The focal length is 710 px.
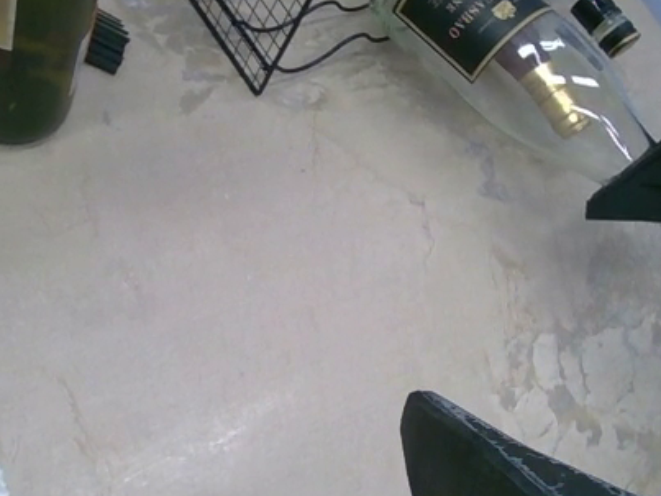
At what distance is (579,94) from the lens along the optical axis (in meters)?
0.500

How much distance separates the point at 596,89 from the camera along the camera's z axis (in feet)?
1.653

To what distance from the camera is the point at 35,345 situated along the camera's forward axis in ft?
1.177

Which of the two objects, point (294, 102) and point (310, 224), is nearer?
point (310, 224)

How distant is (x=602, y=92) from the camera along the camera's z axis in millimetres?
505

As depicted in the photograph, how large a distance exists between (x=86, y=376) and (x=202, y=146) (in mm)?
177

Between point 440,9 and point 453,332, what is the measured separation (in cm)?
22.0

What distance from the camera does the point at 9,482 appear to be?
324mm

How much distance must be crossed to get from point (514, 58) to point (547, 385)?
223 millimetres

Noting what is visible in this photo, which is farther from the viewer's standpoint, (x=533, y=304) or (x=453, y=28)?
(x=533, y=304)

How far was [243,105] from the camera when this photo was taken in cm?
50.1

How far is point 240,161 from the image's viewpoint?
18.78 inches

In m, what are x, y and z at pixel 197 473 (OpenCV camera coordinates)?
(-0.072, 0.122, 0.371)

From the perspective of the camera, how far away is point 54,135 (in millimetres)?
421

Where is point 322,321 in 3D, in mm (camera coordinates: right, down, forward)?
(-7, 47, 451)

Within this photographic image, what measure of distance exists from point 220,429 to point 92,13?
0.762 feet

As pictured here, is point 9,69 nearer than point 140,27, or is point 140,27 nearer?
point 9,69

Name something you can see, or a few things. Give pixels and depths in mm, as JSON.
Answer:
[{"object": "bottle", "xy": [506, 35], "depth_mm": 494}]
